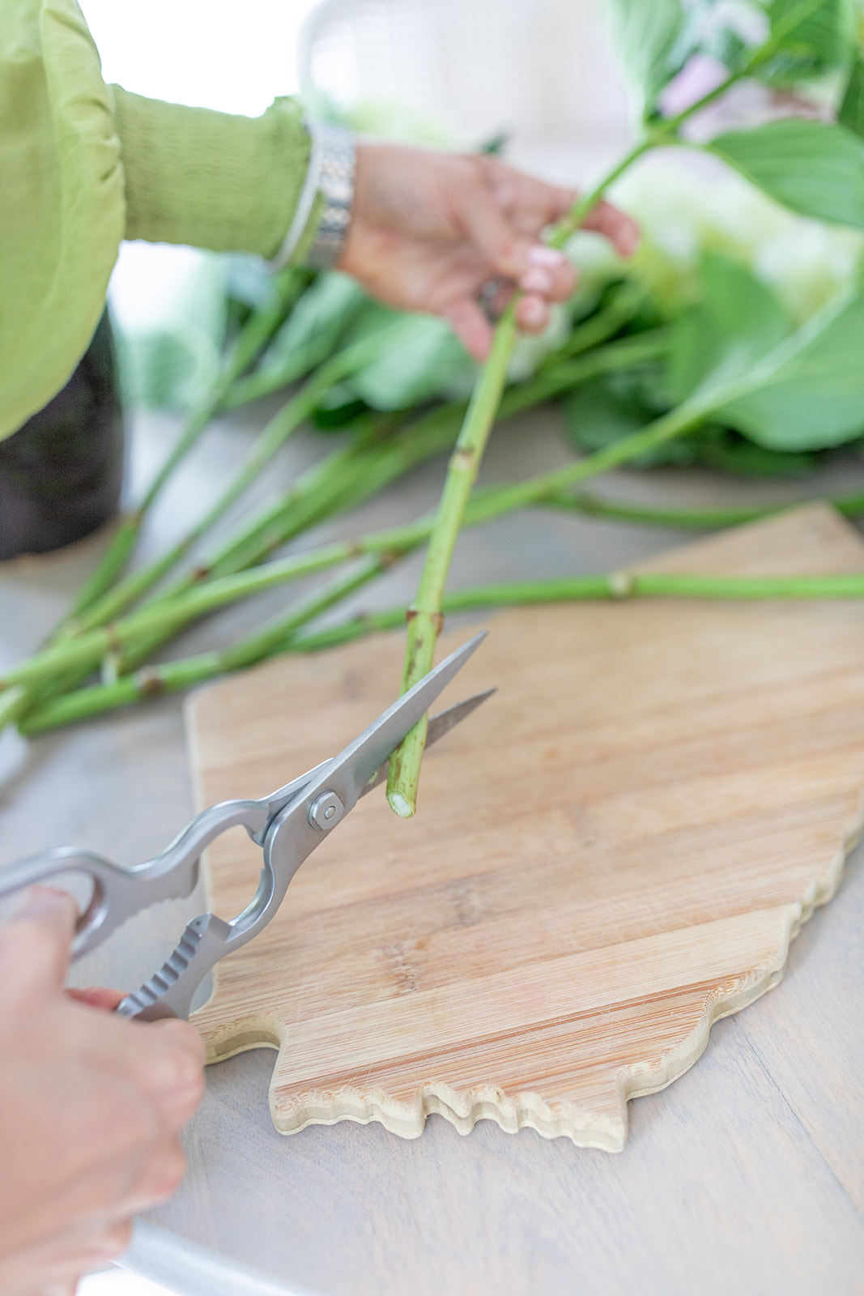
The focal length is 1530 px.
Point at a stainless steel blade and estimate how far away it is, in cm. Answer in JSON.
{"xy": [389, 731], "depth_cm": 53.5}
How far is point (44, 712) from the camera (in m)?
0.674
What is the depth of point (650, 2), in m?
0.667
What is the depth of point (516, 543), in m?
0.767
